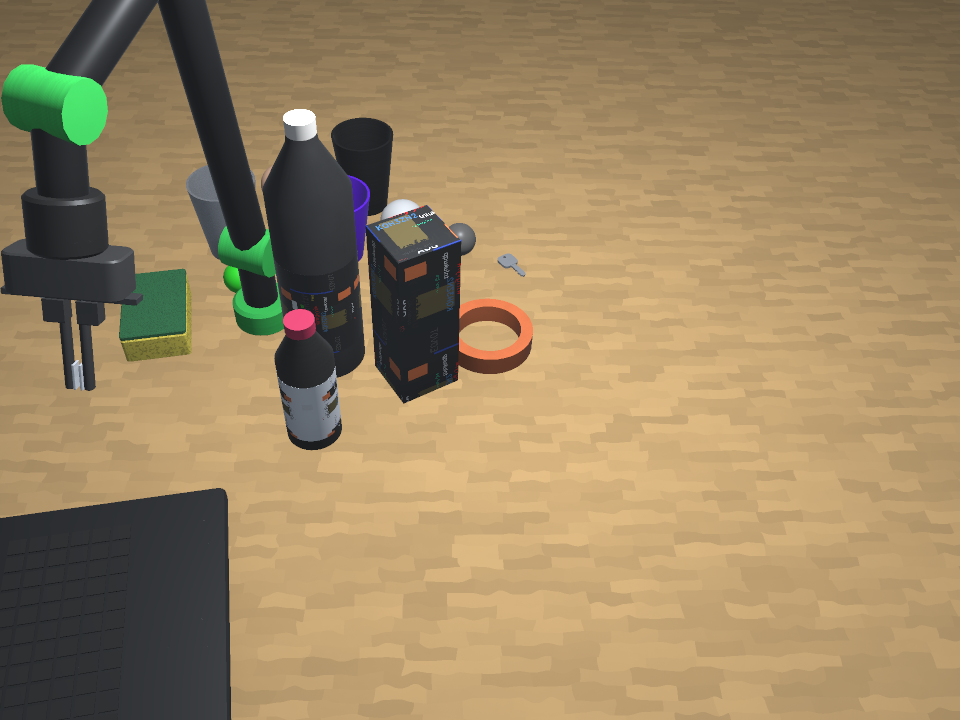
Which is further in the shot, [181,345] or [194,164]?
[194,164]

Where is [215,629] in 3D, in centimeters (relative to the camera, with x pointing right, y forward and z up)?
(-23.5, 82.3, -24.0)

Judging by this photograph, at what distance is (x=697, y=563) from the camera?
90.1cm

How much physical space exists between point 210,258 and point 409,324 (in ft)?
1.252

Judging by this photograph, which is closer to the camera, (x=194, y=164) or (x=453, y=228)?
(x=453, y=228)

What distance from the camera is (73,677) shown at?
78.8 centimetres

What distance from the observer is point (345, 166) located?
3.975 feet

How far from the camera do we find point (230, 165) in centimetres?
92.8

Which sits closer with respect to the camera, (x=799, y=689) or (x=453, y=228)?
(x=799, y=689)

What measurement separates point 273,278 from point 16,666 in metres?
0.480

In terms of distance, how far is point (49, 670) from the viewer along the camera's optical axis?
2.593 feet

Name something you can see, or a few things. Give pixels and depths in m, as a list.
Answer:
- cup (366, 161): 1.198 m
- key (510, 263): 1.206 m

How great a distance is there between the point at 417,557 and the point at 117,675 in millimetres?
282

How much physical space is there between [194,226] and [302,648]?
2.118 ft

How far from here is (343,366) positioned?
1.051 m

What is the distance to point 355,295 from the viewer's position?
39.43 inches

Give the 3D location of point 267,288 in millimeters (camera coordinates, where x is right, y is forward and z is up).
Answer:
(-246, 1069, 83)

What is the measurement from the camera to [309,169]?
2.881ft
